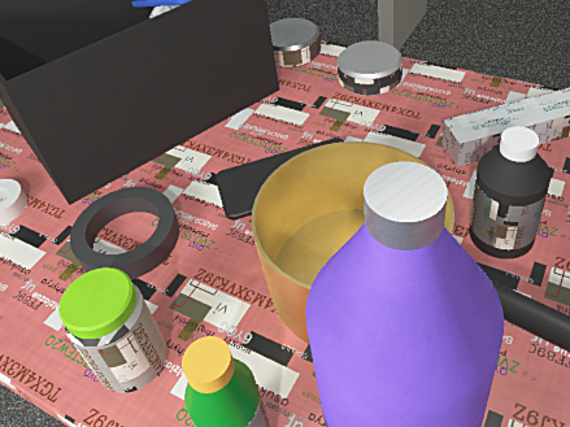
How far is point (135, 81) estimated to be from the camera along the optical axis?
0.633 metres

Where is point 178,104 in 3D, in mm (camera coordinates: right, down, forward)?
(-126, -129, 686)

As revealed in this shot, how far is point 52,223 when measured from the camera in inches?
26.03

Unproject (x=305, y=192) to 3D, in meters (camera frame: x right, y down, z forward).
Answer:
(0.021, -0.021, 0.580)

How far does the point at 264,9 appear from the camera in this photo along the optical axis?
0.681 m

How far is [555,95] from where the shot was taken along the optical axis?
0.645 metres

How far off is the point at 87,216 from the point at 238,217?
0.158 meters

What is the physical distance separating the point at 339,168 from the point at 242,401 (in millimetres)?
259

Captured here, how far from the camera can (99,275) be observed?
473mm

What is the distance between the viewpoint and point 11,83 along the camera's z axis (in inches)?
21.81

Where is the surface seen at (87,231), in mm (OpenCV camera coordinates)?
(-204, 18, 620)

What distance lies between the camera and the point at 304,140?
0.701 m

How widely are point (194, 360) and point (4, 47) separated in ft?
1.784

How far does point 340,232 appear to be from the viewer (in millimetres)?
596

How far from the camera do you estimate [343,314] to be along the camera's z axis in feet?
0.800

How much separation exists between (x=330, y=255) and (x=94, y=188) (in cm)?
29.3

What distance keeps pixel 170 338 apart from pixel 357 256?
1.157 feet
